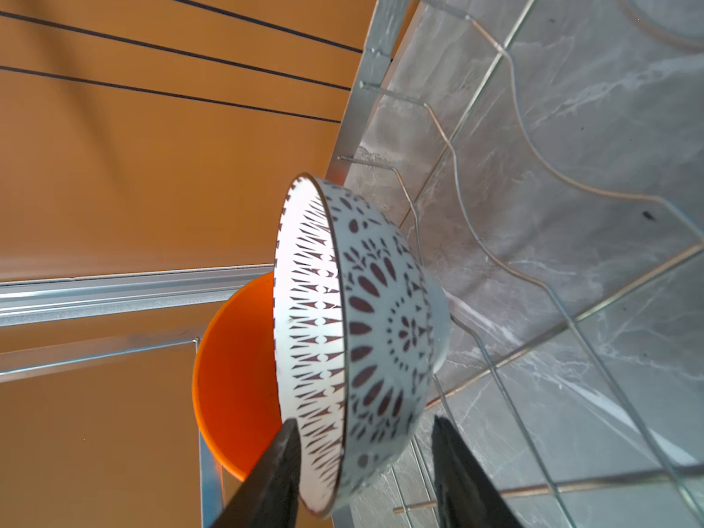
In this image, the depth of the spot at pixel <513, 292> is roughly 6 inches.
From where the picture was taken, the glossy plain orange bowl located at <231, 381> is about 7 inches away.
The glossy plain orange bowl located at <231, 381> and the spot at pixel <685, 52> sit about 9 inches from each other.
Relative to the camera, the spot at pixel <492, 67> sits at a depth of 6 inches.
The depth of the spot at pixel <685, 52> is 4 inches.
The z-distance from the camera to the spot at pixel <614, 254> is 5 inches.
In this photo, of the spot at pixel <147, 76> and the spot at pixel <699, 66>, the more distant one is the spot at pixel <147, 76>.
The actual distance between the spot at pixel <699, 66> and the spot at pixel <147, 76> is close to 13 inches.
